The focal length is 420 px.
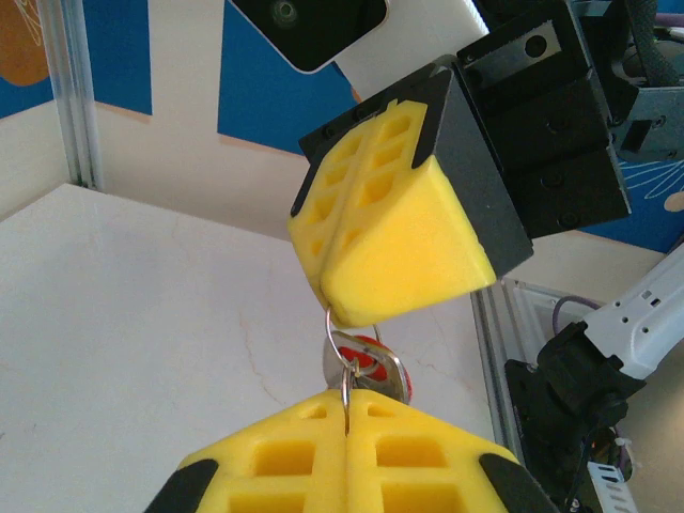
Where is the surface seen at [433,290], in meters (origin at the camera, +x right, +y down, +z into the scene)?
(0.021, 0.008, 0.098)

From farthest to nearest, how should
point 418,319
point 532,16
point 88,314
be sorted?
point 418,319, point 88,314, point 532,16

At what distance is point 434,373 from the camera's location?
0.541 metres

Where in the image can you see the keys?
[366, 363]

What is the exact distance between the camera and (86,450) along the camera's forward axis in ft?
1.235

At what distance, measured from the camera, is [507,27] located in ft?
0.416

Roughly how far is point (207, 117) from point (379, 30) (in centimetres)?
60.2

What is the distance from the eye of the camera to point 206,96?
658 mm

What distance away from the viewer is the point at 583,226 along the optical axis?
0.134m

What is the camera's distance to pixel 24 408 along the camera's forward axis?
394 millimetres

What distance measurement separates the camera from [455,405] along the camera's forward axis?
1.667 feet

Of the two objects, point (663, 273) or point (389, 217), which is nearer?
point (389, 217)

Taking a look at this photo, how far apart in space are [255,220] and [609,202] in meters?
0.687

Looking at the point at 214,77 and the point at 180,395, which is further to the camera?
the point at 214,77

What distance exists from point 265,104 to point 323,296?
618 mm

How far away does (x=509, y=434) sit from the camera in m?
0.484

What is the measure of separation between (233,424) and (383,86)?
1.247 ft

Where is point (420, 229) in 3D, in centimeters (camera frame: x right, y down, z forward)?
(1.7, -0.6, 9.4)
